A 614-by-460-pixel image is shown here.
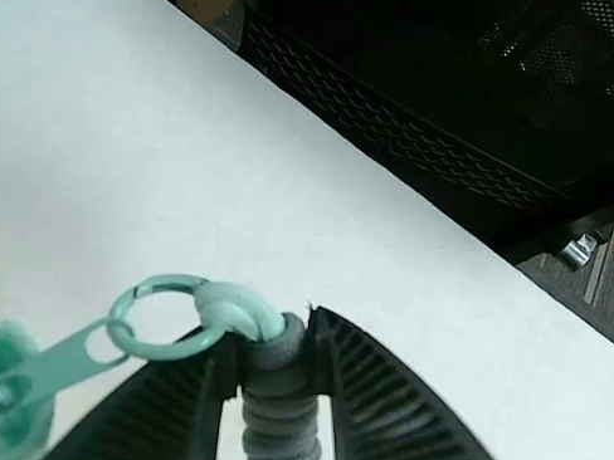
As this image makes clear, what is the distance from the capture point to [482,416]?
1.162 feet

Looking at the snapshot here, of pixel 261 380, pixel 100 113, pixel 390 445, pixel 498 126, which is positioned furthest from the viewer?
pixel 498 126

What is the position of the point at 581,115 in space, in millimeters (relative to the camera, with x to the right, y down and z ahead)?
(203, -85, 421)

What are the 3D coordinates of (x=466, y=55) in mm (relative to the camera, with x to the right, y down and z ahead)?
(122, -134, 439)

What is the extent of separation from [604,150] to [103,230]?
0.365 m

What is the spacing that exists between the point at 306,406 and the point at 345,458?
0.042 metres

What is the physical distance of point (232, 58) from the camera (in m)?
0.412

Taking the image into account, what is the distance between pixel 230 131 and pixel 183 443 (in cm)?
31.3

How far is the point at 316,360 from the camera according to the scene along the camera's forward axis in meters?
0.122

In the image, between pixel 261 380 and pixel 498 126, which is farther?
pixel 498 126

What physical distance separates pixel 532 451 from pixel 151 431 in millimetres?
330

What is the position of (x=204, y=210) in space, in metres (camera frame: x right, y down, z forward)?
(-0.064, -0.012, 0.351)

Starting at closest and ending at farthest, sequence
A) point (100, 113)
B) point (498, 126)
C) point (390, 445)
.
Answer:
point (390, 445)
point (100, 113)
point (498, 126)

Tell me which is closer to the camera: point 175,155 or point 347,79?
point 175,155

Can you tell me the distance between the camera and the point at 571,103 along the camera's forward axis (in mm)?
418

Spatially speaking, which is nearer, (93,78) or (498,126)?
(93,78)

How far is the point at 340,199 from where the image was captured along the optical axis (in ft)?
1.276

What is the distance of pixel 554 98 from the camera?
423mm

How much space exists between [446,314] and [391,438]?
297 mm

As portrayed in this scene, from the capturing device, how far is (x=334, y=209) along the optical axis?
384 millimetres

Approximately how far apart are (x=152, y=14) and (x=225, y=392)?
1.172ft

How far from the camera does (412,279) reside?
38.0 cm

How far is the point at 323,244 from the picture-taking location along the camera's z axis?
14.54 inches
